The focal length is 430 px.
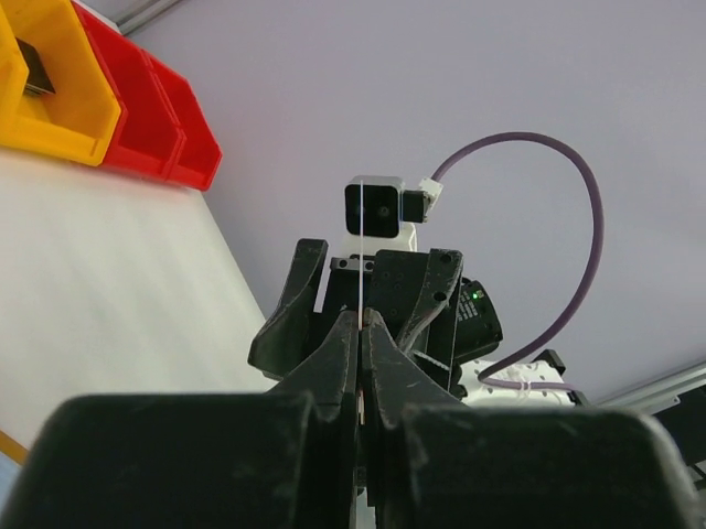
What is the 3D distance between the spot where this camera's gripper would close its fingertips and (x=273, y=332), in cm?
9.1

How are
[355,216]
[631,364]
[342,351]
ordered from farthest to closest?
1. [631,364]
2. [355,216]
3. [342,351]

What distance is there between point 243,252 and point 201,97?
299 mm

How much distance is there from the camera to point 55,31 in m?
0.47

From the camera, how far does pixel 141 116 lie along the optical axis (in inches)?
23.19

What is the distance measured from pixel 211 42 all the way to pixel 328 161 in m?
0.31

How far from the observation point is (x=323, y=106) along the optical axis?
0.77m

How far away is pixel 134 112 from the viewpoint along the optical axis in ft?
1.94

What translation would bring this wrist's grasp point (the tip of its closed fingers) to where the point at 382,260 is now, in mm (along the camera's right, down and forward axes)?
(15, -22, 149)

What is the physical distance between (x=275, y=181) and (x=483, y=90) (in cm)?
40.2

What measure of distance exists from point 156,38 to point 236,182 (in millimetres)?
306

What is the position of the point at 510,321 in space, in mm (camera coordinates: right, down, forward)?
(274, 101, 779)

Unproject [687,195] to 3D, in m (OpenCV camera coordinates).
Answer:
(0.554, -0.117, 0.717)

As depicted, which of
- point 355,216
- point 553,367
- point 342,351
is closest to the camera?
point 342,351

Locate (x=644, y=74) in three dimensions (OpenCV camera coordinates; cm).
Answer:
(47.2, -31.5, 70.3)

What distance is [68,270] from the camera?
40.1 centimetres

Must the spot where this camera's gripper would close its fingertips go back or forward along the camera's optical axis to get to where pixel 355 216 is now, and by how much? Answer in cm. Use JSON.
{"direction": "forward", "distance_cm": 17.4}

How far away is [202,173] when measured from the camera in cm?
69.9

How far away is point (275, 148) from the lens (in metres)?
0.79

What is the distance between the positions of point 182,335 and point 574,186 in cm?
66.3

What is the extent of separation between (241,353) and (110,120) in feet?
1.14

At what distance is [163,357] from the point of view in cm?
47.3

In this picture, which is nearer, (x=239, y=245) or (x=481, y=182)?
(x=481, y=182)

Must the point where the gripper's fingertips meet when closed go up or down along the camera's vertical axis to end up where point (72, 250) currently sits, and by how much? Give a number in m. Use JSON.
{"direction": "up", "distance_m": 0.033}

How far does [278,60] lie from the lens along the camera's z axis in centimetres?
77.3

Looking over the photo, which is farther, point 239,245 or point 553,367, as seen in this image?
point 239,245

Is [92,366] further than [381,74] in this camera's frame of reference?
No
